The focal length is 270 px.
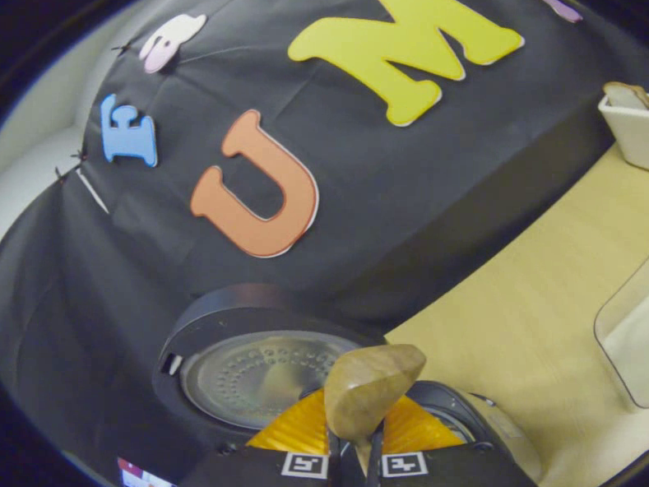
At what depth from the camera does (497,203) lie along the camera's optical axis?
0.464m

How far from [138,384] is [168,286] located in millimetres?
389

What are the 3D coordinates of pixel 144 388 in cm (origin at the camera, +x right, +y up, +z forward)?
(-49.9, -40.0, 49.1)

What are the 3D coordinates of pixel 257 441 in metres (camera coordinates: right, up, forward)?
(-0.027, -0.078, 0.069)

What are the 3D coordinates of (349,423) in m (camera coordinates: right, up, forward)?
(0.008, -0.073, 0.077)

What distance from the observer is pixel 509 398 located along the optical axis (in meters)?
0.253

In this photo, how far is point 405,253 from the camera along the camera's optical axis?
0.581 metres

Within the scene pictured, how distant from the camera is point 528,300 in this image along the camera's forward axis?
36.4 centimetres

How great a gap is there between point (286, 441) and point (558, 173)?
0.636 metres

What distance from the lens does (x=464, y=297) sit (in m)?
0.510

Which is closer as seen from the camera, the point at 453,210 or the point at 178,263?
the point at 453,210

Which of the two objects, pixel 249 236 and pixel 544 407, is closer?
pixel 544 407

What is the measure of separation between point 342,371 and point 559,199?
0.636 metres

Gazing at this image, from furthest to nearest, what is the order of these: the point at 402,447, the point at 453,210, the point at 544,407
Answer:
the point at 453,210 → the point at 544,407 → the point at 402,447

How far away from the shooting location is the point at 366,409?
3.05 inches

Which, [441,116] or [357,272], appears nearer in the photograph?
[441,116]

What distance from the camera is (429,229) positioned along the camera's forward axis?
21.02 inches

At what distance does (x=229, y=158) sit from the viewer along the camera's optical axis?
0.571 metres

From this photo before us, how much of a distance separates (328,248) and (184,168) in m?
0.446

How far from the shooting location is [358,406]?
7.7 cm

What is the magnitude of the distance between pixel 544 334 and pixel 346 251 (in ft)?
1.474

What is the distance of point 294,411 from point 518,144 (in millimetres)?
566

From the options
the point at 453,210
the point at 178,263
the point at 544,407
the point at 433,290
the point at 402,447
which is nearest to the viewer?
the point at 402,447
